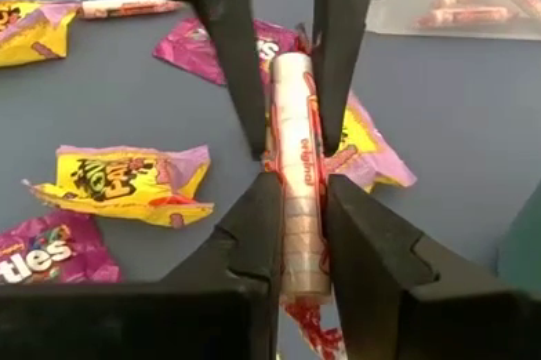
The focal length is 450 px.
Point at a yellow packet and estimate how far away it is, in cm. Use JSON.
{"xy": [124, 181], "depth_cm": 19.7}
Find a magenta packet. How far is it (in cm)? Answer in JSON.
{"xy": [51, 250], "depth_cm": 19.9}
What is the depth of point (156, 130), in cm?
25.5
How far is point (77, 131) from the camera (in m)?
0.248
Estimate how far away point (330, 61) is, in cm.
12.0
